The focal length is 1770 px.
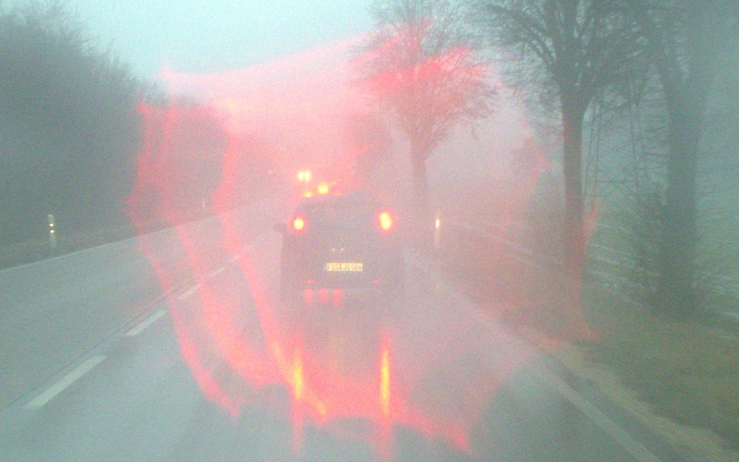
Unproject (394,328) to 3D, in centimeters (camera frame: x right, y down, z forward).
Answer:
(32, 122, 2255)

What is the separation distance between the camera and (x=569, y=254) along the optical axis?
128ft

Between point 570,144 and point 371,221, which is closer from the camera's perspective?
point 371,221

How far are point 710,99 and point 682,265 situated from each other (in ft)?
8.48

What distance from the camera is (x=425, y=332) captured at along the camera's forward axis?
22.5 m

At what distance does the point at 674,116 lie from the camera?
2736cm

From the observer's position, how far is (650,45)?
89.8ft

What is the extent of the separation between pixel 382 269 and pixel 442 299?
0.84m

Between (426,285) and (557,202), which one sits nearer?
(426,285)

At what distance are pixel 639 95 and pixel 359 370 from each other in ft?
37.4

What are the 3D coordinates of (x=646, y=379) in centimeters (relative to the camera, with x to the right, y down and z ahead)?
(221, 118, 1420)

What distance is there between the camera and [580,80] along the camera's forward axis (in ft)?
127

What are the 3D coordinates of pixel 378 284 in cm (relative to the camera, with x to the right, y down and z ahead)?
(12, 68, 2253)

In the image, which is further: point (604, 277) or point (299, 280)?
point (604, 277)

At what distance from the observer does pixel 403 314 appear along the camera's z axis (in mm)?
22461

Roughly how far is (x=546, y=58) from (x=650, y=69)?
1191 centimetres

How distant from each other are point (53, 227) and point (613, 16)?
18860 mm

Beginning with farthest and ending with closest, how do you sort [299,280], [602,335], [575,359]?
[299,280]
[602,335]
[575,359]

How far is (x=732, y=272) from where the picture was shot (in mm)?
27195

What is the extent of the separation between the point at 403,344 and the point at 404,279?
823 millimetres

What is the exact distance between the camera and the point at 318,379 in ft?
74.2

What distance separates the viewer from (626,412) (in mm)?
13008

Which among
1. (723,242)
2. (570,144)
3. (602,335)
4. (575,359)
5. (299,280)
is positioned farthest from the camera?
(570,144)
